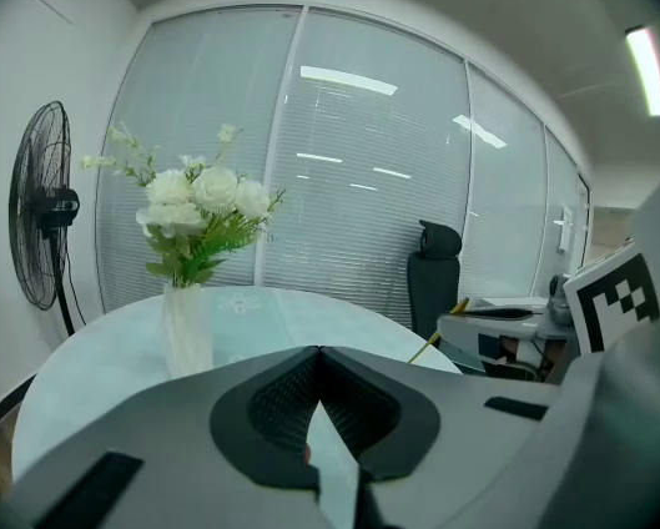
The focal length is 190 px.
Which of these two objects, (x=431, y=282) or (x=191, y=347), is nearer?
(x=191, y=347)

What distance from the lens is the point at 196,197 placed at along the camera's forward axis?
136 millimetres

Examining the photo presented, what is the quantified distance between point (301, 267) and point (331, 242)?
0.184 m

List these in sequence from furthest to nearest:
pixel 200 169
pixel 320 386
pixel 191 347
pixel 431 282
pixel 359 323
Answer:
pixel 431 282, pixel 359 323, pixel 191 347, pixel 200 169, pixel 320 386

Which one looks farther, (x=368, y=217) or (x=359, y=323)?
(x=368, y=217)

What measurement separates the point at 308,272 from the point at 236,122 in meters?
0.795

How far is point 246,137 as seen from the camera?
707 millimetres

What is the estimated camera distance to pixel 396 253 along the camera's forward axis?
93.6cm

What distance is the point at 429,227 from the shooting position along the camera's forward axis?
77.4cm

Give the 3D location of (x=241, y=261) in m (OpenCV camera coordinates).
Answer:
(-0.413, -0.012, 0.829)

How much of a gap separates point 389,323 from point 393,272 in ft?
1.153

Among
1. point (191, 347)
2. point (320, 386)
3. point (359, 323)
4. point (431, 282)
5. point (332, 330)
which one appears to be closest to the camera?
point (320, 386)

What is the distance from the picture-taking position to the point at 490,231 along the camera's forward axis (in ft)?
3.316

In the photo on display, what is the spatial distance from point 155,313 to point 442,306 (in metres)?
1.161

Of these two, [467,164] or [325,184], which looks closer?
[325,184]

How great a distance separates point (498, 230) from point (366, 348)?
4.077 feet

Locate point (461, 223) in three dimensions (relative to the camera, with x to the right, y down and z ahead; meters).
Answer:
(0.764, -0.228, 0.962)

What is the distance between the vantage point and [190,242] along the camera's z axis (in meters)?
0.176

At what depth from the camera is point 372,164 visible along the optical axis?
0.817 meters

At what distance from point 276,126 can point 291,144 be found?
0.363ft

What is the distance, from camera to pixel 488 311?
17.3 centimetres

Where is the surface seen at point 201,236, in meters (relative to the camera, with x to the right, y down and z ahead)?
(-0.139, -0.029, 0.178)

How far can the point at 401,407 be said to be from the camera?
0.185 feet
